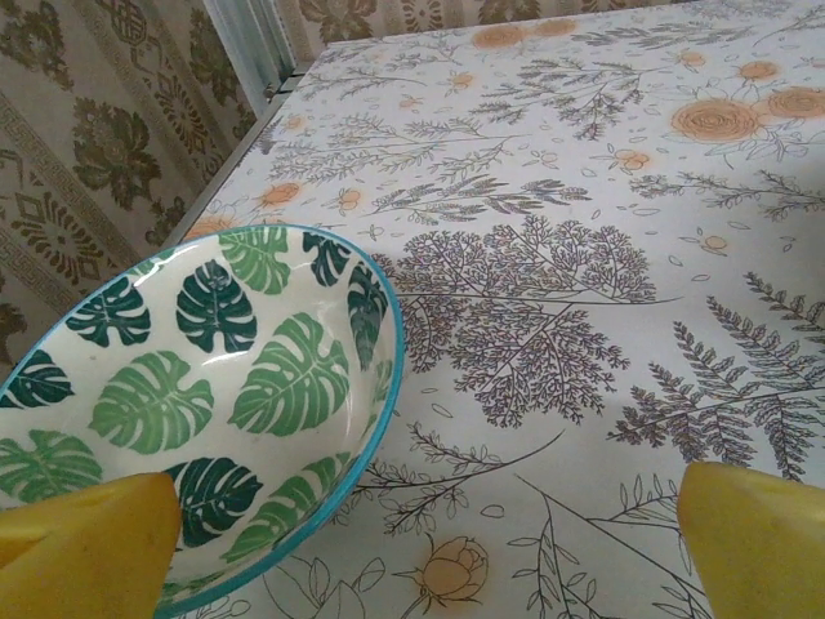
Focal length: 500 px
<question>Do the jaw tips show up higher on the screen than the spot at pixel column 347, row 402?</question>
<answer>No</answer>
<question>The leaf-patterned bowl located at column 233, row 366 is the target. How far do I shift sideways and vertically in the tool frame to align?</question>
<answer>Left by 7.1 cm and down by 3.0 cm</answer>
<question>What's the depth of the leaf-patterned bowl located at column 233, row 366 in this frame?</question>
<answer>18.9 cm</answer>
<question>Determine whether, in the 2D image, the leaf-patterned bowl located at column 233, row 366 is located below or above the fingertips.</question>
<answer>Above</answer>
